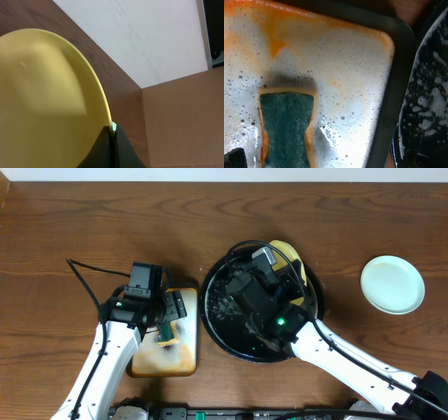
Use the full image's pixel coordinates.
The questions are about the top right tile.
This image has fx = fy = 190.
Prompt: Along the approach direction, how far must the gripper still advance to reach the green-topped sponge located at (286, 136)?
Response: roughly 0.064 m

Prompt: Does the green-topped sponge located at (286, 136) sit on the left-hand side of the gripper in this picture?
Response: yes

